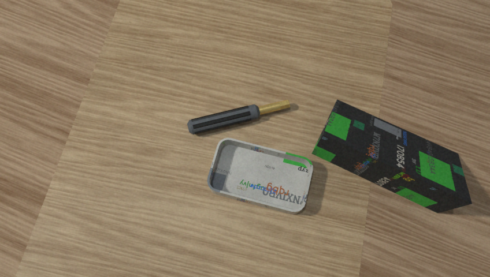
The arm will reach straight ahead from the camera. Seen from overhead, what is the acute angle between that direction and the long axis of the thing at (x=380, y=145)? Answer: 64 deg
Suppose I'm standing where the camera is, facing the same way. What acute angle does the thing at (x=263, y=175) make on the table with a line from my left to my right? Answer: 15 deg
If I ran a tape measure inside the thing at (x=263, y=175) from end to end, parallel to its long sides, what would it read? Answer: 8.9 cm
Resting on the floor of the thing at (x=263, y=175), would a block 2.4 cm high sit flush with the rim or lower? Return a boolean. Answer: False
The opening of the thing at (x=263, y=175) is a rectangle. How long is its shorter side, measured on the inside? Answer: 4.9 cm
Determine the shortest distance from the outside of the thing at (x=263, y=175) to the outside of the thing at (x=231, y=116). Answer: 1.4 cm
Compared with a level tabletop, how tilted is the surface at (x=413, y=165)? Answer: 42 deg
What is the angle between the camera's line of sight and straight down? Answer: 18 deg
